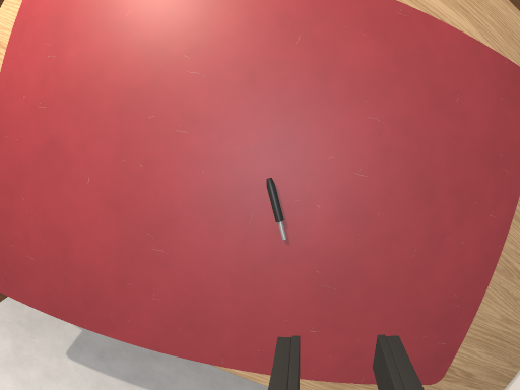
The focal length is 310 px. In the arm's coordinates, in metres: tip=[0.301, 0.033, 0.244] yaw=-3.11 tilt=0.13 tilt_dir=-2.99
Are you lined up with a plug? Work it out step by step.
Plug: at (275, 205)
Spot straight below the gripper: (290, 212)
Offset right in the image ~ -0.014 m
Offset up in the image ~ 0.008 m
Image right, in the arm's axes = (cos(yaw), sin(yaw)) = (cos(-3.11), sin(-3.11)) = (-1.000, -0.032)
Image up, in the arm's axes = (-sin(yaw), cos(yaw)) = (0.032, -1.000)
Move = offset right * image right + offset up * image up = -0.014 * (-1.000, -0.032) + 0.008 * (0.032, -1.000) = (0.014, -0.008) m
Target = tip + move = (0.301, 0.033) + (0.014, -0.008) = (0.315, 0.025) m
Distance to move = sqrt(0.014**2 + (-0.008)**2) = 0.016 m
Lined up (within 0.02 m)? 0.016 < 0.02, so yes
